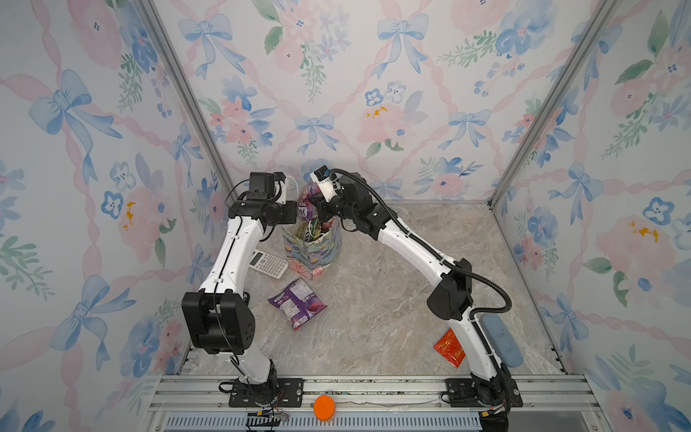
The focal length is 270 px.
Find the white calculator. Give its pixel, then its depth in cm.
(274, 266), 99.8 cm
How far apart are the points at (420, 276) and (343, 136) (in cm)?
60.2
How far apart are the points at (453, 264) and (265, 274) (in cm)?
68.0
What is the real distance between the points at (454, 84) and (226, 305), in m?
0.926
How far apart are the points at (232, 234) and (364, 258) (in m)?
0.593
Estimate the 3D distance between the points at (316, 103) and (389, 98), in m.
0.250
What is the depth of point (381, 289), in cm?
96.0
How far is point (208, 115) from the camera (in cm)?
94.6
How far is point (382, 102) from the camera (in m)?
0.927
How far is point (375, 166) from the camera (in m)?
1.120
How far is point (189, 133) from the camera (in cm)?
92.3
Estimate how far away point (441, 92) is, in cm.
90.0
